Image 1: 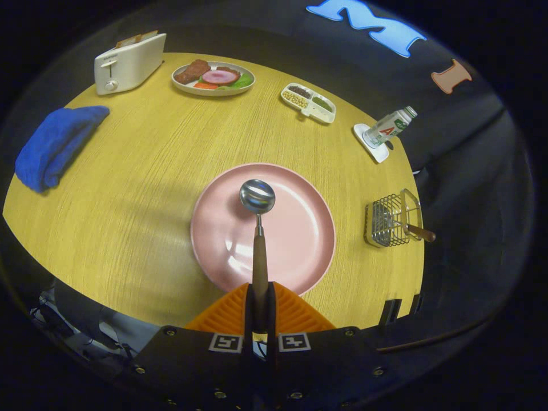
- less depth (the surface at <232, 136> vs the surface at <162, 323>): The surface at <162, 323>
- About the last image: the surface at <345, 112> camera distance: 53.2cm
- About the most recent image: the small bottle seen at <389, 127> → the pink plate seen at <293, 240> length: 44.7cm
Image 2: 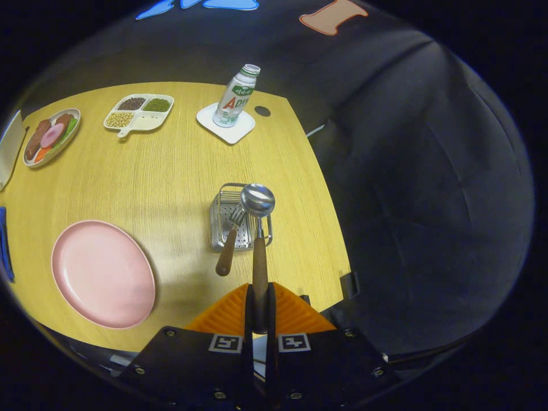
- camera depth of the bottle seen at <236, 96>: 32.5cm
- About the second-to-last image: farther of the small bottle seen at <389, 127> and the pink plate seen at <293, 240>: The small bottle
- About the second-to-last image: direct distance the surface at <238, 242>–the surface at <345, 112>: 59.5cm
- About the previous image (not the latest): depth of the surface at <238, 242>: 22.5cm
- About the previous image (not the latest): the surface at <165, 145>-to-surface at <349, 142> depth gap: 20.7cm
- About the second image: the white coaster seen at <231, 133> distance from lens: 42.3cm
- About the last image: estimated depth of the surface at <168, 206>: 29.2cm
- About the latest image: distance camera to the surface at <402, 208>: 60.7cm
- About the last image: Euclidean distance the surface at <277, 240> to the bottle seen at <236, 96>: 36.0cm
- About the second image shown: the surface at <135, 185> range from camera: 27.0cm
